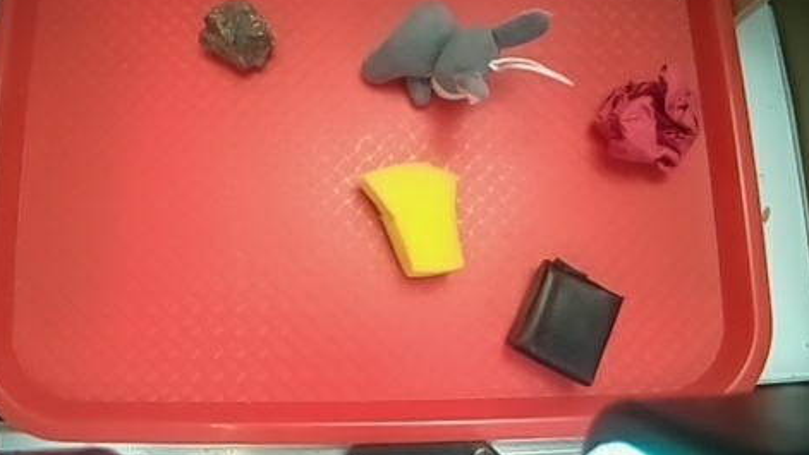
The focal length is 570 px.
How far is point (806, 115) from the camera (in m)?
0.297
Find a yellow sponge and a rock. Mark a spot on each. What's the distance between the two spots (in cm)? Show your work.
Yellow sponge: pixel (419, 217), depth ≈ 26.0 cm
Rock: pixel (236, 35), depth ≈ 28.4 cm
Gap in the image plane ≈ 13.1 cm
Depth gap = 28.4 − 26.0 = 2.4 cm
Distance = √(gap in the image plane² + depth gap²) = √(13.1² + 2.4²) = 13.3 cm
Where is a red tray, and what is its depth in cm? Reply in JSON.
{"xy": [194, 335], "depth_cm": 28.3}
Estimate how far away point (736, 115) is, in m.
0.281
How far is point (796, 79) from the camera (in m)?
0.302
